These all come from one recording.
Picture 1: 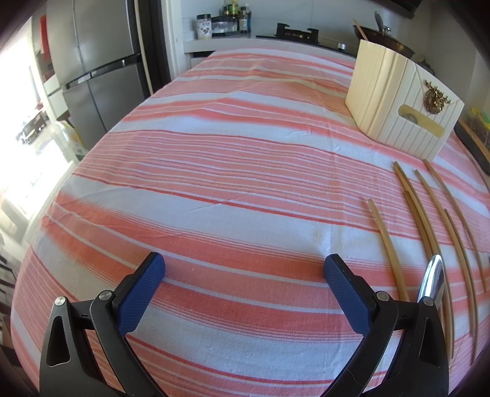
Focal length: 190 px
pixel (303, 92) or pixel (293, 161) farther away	pixel (303, 92)
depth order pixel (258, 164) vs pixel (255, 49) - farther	pixel (255, 49)
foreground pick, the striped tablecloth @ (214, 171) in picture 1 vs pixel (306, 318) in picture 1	pixel (306, 318) in picture 1
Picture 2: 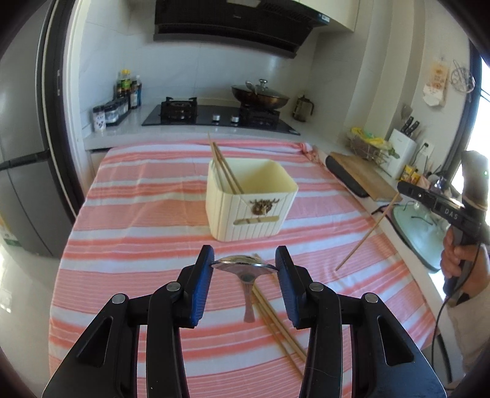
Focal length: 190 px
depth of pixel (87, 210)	0.36 m
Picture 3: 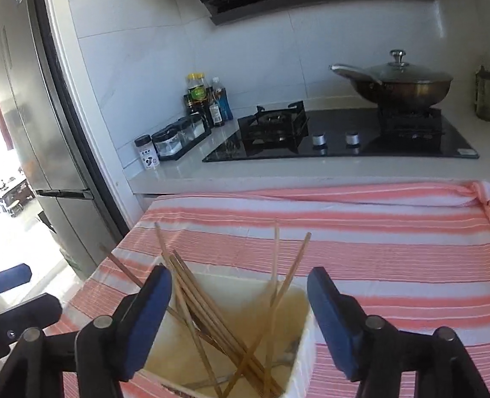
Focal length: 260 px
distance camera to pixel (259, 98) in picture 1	0.23 m
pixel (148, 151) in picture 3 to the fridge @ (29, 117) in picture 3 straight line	0.65 m
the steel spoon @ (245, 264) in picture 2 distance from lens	0.12 m
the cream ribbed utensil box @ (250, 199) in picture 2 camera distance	0.32 m
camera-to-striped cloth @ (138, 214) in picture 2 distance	0.39 m
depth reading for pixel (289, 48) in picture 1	0.44 m
